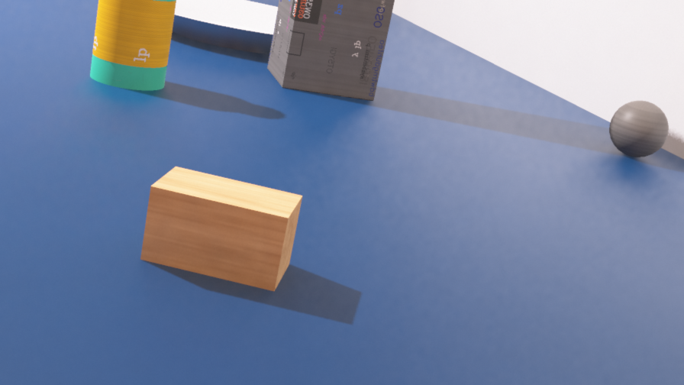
- the ball @ <639, 128> depth: 0.676 m
- the block @ <221, 228> depth: 0.329 m
- pixel <253, 189> depth: 0.349 m
- pixel <166, 190> depth: 0.328 m
- pixel <378, 143> depth: 0.581 m
- pixel <468, 37> depth: 1.137 m
- pixel <427, 227> z distance from camera: 0.439 m
